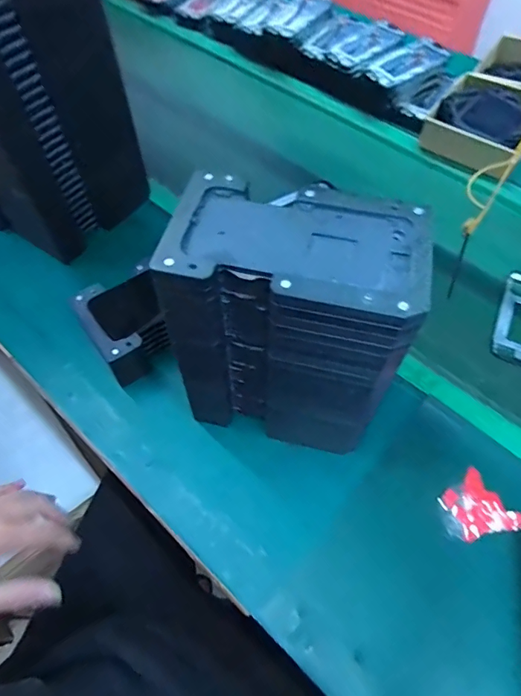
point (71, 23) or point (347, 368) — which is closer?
point (347, 368)

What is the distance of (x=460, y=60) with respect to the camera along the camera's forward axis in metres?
0.879

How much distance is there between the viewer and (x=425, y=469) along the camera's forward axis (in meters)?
0.497

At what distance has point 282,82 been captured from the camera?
3.101ft

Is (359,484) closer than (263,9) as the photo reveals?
Yes

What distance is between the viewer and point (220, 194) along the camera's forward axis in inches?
14.19

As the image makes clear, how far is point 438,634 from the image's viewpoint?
1.432 ft

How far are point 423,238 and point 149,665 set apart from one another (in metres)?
0.461

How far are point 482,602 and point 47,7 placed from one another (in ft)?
2.502

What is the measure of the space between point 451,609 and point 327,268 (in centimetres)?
35.8

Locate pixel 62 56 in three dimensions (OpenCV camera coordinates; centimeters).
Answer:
(-24.4, -36.0, 56.5)

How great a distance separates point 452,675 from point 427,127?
78.9 centimetres

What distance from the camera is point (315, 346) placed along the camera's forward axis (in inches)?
13.54

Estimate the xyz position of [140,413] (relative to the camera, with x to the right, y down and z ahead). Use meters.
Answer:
(-0.140, 0.076, 0.535)

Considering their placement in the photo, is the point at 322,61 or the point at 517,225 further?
the point at 322,61

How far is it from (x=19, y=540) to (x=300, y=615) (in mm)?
261

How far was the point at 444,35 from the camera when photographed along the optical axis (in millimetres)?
1925

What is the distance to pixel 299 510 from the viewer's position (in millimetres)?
488

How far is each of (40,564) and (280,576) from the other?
0.721 feet

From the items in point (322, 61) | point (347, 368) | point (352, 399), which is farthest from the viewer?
point (322, 61)

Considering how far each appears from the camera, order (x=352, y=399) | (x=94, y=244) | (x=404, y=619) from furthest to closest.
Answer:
1. (x=94, y=244)
2. (x=404, y=619)
3. (x=352, y=399)

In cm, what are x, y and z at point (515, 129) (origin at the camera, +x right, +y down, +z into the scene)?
(42.3, -36.2, 76.0)

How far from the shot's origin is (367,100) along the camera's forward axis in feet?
2.909
